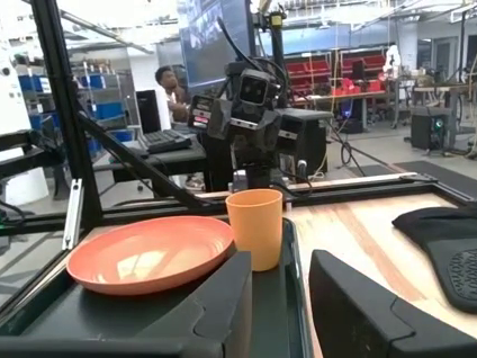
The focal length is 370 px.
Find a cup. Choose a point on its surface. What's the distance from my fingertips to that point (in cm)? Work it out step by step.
Where the fingertips would meet: pixel (279, 268), depth ~ 10.9 cm
Cup: pixel (253, 229), depth ~ 48.8 cm
Forward = object depth - fingertip depth = 48.8 - 10.9 = 37.9 cm
Right of the fingertips ~ 0.2 cm
Down from the fingertips ~ 1.3 cm
Distance = sqrt(forward**2 + right**2 + down**2) = sqrt(37.9**2 + 0.2**2 + 1.3**2) = 37.9 cm
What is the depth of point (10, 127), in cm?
358.5
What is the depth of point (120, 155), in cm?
73.9
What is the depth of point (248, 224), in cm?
48.7
